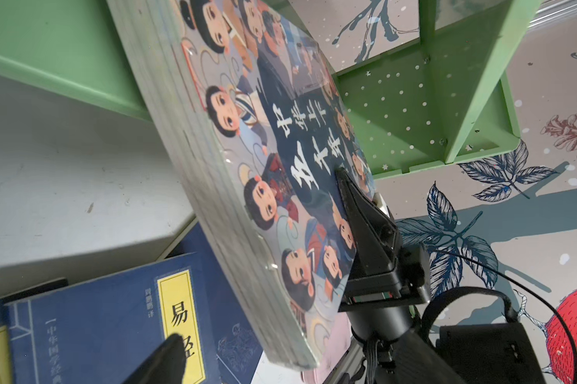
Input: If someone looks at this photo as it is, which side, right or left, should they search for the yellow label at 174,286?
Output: Left
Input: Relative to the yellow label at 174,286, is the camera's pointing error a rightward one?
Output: Yes
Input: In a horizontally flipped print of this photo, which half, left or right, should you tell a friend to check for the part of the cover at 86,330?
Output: Right
